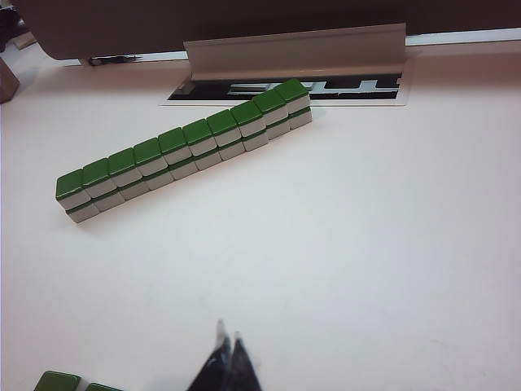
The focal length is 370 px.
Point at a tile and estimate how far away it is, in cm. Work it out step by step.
Location: (71, 195)
Edges: (55, 196), (81, 186)
Size in the image = √((81 − 55)² + (196 − 186)²) = 28 px
Real size ≈ 3.2 cm
Distance from the camera = focal length × real size / size in the image = 370 × 3.2 / 28 = 42.3 cm
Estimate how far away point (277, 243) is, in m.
0.368
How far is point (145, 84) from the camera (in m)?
0.708
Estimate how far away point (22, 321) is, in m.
0.376
